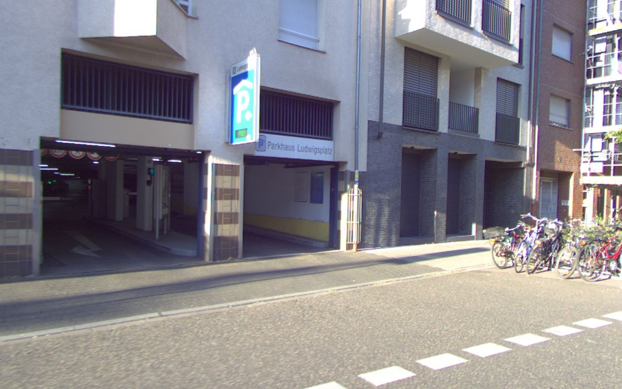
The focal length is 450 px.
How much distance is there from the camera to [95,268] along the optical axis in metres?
7.88

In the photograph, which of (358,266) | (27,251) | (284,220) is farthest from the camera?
(284,220)

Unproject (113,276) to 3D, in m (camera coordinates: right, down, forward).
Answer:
(-3.34, 1.34, 7.36)

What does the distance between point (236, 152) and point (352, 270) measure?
11.2ft

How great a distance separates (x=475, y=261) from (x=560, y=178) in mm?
12998

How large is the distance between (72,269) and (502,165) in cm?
1645

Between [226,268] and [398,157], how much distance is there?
668 cm

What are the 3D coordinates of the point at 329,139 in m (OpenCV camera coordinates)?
(0.44, -1.36, 11.63)

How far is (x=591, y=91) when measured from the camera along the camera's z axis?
2093cm

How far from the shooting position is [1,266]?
6868mm

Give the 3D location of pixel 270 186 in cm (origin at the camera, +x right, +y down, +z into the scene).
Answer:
(-138, -27, 1512)

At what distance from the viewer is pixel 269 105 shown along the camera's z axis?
12.3 meters

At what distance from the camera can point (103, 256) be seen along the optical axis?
913 cm

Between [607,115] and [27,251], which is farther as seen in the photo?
[607,115]

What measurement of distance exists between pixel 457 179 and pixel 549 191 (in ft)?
22.7

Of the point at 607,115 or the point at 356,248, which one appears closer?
the point at 356,248

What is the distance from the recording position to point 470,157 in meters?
16.2

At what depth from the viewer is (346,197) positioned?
11.9 metres

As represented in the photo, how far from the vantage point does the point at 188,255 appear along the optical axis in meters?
9.73

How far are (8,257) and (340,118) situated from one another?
25.9ft

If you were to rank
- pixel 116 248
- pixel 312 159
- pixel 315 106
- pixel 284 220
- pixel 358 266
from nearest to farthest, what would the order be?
pixel 358 266, pixel 116 248, pixel 312 159, pixel 315 106, pixel 284 220

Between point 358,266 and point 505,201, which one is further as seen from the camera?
point 505,201

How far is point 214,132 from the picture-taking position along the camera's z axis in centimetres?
933
